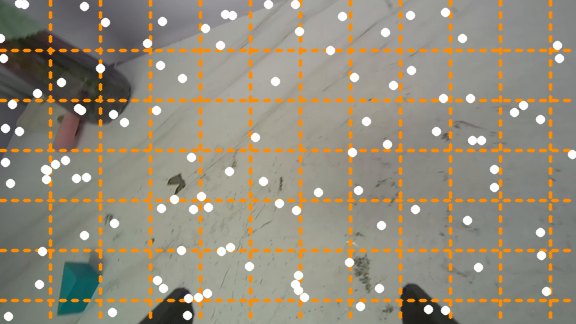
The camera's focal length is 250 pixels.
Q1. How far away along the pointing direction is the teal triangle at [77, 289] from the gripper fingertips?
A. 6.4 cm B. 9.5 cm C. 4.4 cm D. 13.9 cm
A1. D. 13.9 cm

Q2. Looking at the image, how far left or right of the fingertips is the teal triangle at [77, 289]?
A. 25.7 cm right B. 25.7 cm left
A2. B. 25.7 cm left

